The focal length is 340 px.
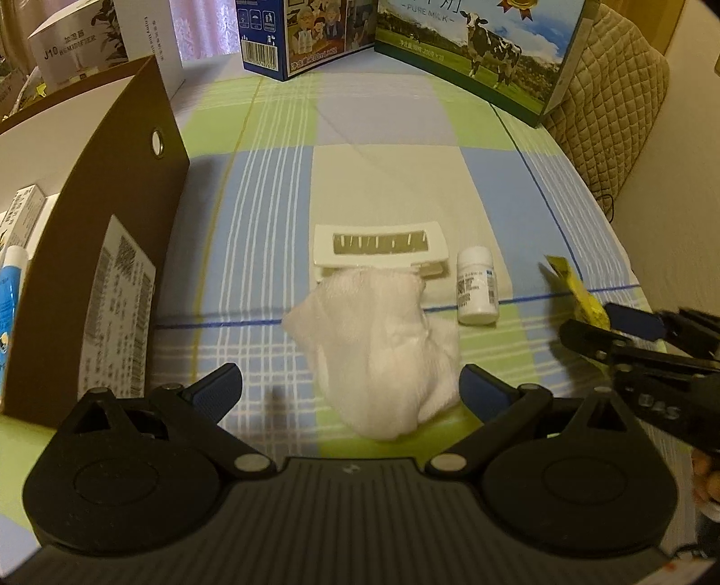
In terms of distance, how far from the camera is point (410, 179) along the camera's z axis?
280 millimetres

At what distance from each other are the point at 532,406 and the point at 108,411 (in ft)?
0.38

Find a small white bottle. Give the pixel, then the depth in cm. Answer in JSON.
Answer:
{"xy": [477, 293], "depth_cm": 19.9}

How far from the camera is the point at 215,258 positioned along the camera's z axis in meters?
0.23

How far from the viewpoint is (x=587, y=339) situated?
15.8cm

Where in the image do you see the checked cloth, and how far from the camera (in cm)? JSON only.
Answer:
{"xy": [270, 216], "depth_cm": 25.1}

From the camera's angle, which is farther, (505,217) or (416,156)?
(416,156)

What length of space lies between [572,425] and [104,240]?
206 mm

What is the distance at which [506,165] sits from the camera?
30.3cm

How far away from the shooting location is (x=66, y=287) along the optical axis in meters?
0.11

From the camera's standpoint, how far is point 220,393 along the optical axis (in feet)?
0.38

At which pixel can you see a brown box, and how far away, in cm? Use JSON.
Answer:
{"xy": [94, 251], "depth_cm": 13.0}

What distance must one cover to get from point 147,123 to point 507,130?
368mm

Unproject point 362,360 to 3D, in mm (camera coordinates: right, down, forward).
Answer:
(5, 35, 158)

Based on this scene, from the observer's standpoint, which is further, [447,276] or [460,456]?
[447,276]

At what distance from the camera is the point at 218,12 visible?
883 mm

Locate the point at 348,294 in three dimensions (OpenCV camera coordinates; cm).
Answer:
(-0.2, 0.4, 16.1)

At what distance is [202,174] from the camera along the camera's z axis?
274mm

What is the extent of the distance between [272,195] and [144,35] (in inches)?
10.40

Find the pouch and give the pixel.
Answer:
(574, 288)

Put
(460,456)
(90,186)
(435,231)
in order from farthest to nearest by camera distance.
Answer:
(435,231) > (90,186) > (460,456)

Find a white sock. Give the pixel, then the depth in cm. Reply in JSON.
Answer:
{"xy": [378, 342], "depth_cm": 15.3}
